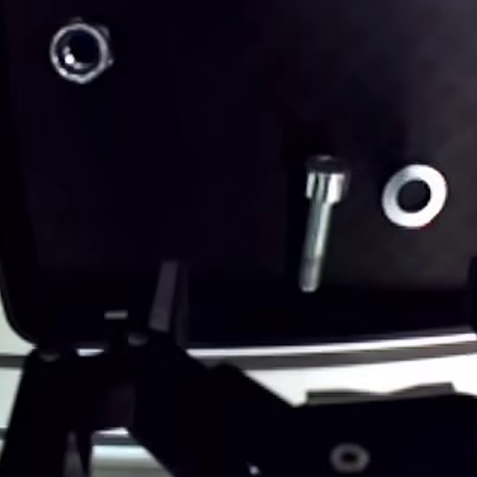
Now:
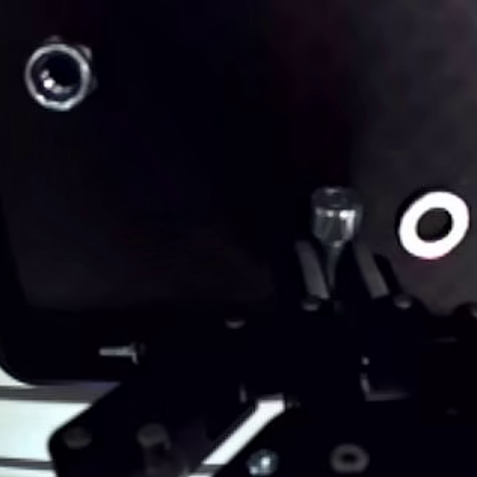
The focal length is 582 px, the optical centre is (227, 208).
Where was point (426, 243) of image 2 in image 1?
[407, 214]
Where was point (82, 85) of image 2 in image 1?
[101, 60]
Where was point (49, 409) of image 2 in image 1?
hidden
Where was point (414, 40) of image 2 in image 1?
[392, 26]
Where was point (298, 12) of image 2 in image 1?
[290, 1]
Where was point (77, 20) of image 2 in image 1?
[98, 4]
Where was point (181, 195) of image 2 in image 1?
[185, 164]
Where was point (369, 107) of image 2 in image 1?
[353, 86]
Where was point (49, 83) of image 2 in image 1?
[69, 59]
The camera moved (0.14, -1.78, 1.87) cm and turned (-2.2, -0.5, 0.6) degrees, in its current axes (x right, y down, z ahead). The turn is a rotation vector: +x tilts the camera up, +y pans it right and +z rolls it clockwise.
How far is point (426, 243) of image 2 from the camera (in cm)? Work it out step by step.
Same point in image 1: (407, 214)
Lens distortion: too large to triangulate
Depth ≈ 17.9 cm
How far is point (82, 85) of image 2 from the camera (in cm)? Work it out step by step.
Same point in image 1: (101, 60)
Lens distortion: too large to triangulate
Depth ≈ 14.6 cm
